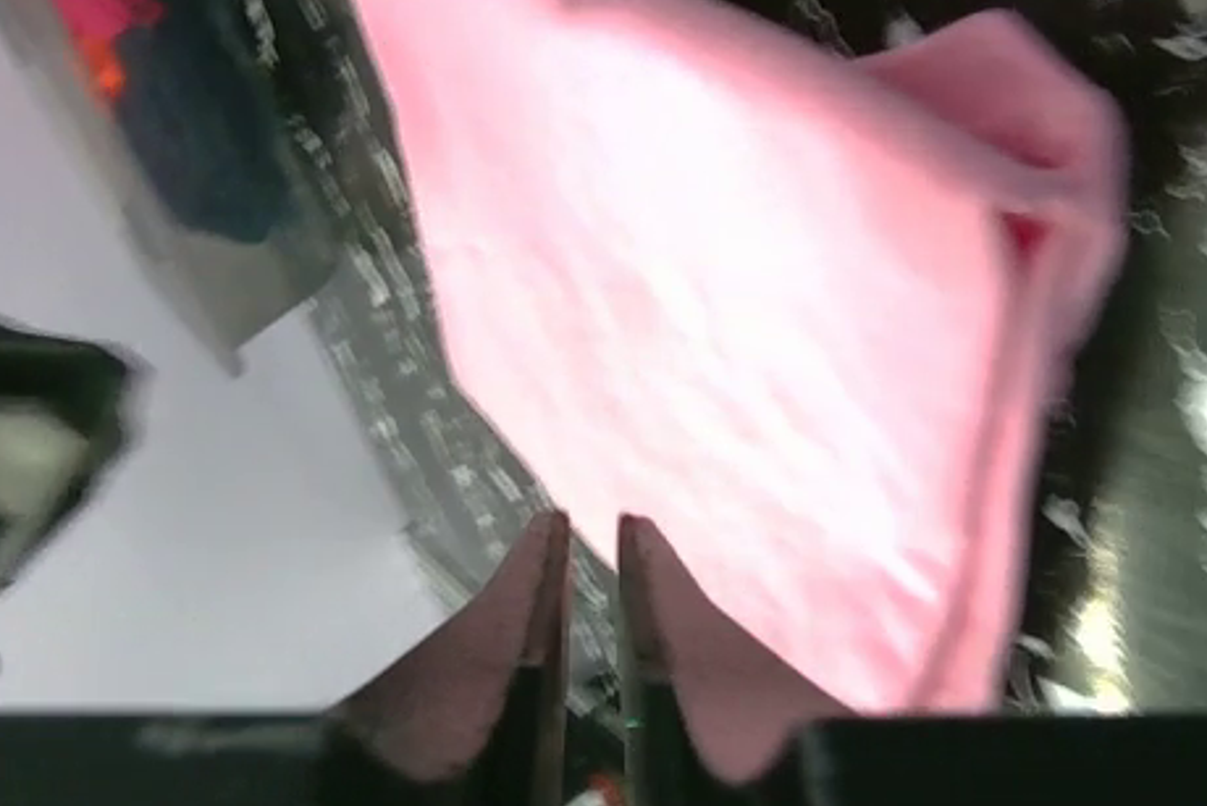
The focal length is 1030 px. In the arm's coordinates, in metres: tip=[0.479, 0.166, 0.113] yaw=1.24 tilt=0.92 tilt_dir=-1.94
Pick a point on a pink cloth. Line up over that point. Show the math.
Pink cloth: at (770, 287)
Where the gripper would land: (921, 313)
Offset right in the image ≈ -0.036 m
Offset up in the image ≈ -0.021 m, after correcting for the viewing angle (in raw pixels, the point is above the landing spot)
Image right, in the arm's axes = (cos(yaw), sin(yaw)) = (cos(1.24), sin(1.24)) = (0.325, 0.946)
Image up, in the arm's axes = (-sin(yaw), cos(yaw)) = (-0.946, 0.325)
Move = offset right × image right + offset up × image up = -0.036 × (0.325, 0.946) + (-0.021) × (-0.946, 0.325) = (0.008, -0.041) m
Target = tip + move = (0.479, 0.166) + (0.008, -0.041) = (0.487, 0.125) m
Distance to move = √(0.008² + (-0.041)²) = 0.042 m
Lined up before the move (within 0.02 m)? 0.042 ≥ 0.02, so no
